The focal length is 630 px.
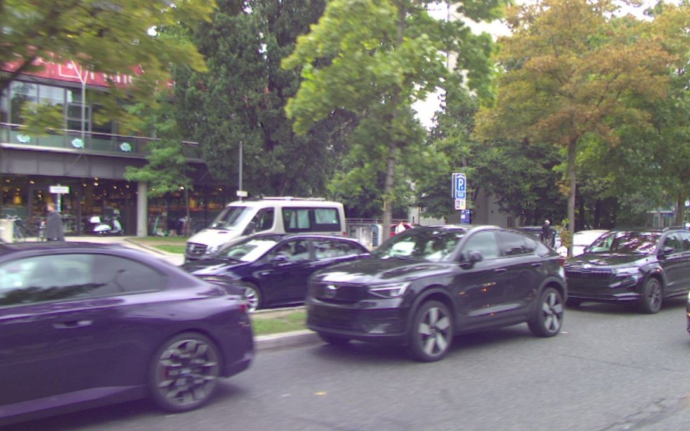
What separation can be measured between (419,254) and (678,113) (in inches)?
465

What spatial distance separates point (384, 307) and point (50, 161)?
2837cm

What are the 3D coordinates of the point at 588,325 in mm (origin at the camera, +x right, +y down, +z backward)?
(3861, 1686, -10177)

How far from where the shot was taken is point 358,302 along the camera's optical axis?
730 centimetres

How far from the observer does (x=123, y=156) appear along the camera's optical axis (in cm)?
3347

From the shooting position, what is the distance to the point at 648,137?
19222 mm

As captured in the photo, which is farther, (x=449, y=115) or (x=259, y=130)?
(x=449, y=115)

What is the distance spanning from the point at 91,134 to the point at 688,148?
29854 mm

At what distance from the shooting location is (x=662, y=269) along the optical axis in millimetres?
12021

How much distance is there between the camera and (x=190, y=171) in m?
36.3

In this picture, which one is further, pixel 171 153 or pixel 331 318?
pixel 171 153

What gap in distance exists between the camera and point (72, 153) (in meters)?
31.6

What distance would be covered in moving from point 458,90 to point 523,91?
5058mm

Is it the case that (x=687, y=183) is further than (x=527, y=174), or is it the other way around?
(x=527, y=174)

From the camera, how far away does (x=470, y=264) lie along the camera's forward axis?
8.05 meters

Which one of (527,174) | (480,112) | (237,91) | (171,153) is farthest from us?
(527,174)

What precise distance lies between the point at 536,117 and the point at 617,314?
23.7 ft

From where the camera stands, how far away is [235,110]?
29971mm

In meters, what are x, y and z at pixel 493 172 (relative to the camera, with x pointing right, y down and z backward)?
(12.16, -3.41, -52.31)

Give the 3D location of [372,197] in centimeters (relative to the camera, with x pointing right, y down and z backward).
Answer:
(197, -125, -4517)

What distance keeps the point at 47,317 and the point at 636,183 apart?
17871 millimetres

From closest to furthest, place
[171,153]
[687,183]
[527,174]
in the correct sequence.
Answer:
[687,183], [171,153], [527,174]

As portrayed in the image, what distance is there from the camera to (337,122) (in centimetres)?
3093
